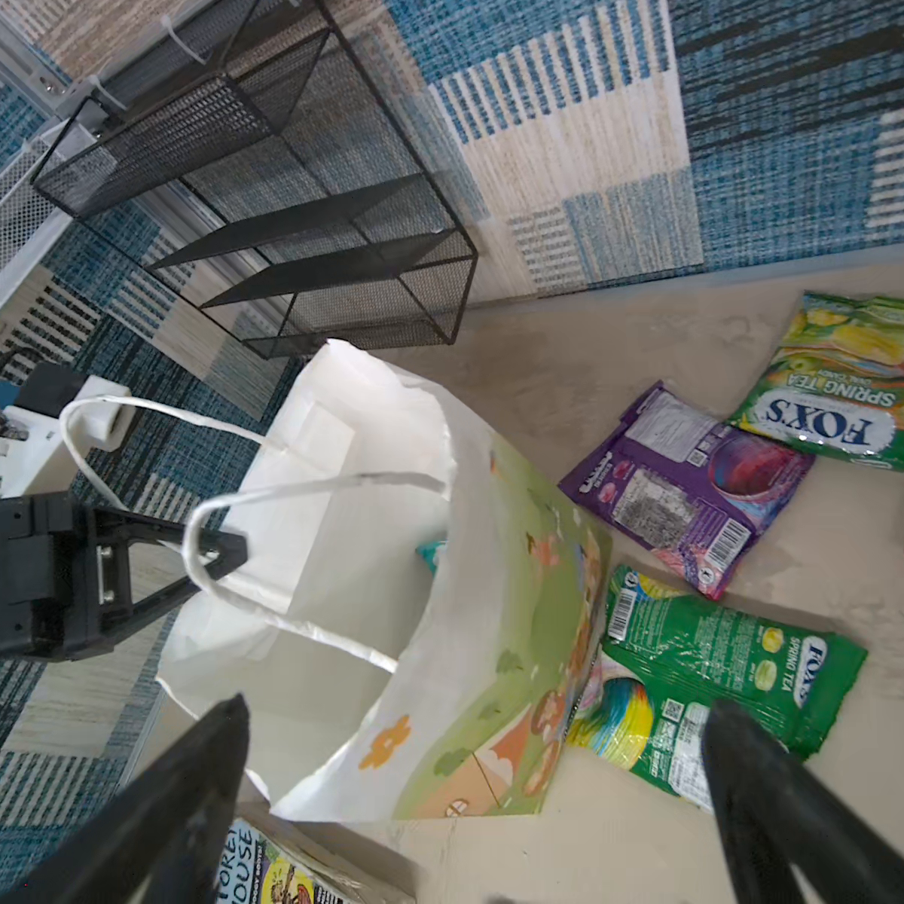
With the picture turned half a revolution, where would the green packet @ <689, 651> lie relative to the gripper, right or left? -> Left
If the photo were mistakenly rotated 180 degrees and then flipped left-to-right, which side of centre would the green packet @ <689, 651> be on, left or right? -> Right
